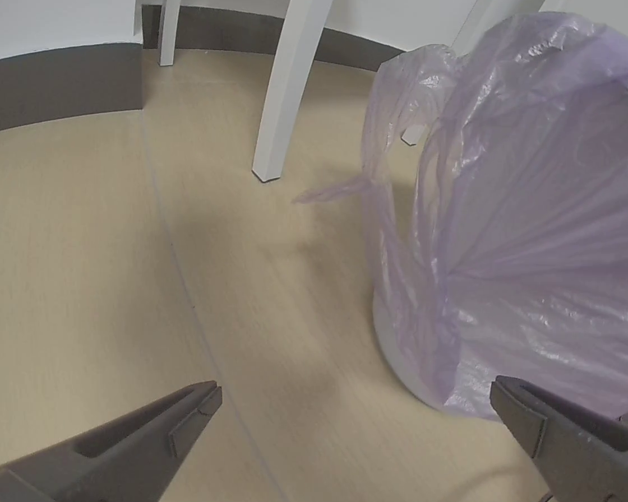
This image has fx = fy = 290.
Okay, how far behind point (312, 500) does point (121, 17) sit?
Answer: 9.8 cm
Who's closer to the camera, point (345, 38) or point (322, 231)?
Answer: Point (322, 231)
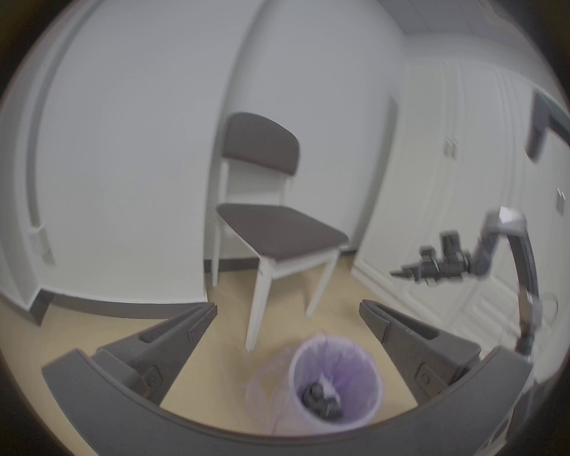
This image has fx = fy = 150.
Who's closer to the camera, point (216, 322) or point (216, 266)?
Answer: Point (216, 322)
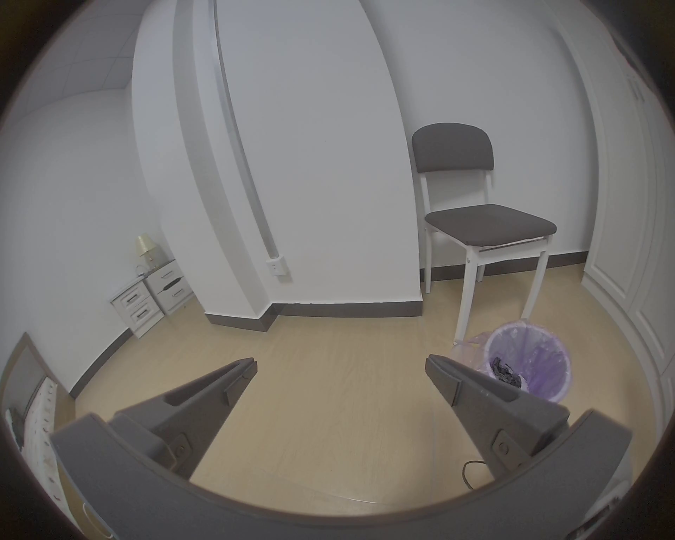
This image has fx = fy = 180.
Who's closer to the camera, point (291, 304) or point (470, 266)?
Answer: Point (470, 266)
